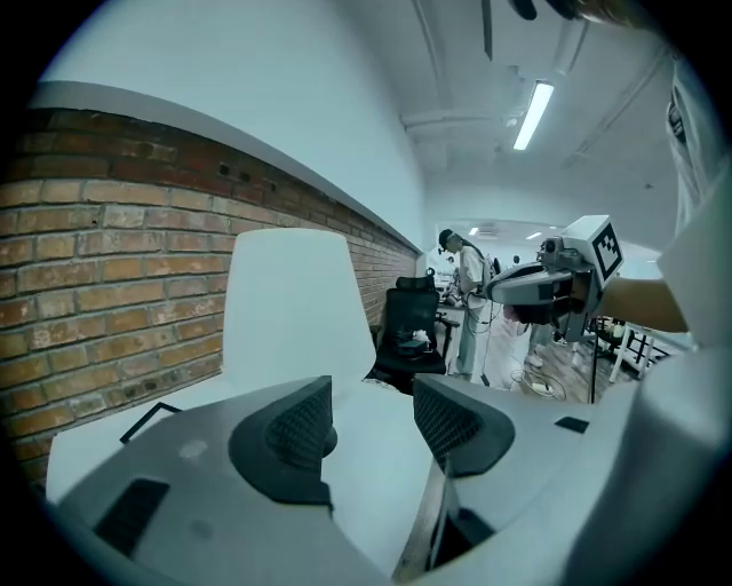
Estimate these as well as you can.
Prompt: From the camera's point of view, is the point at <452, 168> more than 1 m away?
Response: yes

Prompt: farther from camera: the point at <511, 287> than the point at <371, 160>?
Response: no

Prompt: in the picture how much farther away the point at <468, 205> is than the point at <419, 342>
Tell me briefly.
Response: The point at <468, 205> sits deeper in the scene than the point at <419, 342>, by 1.39 m.

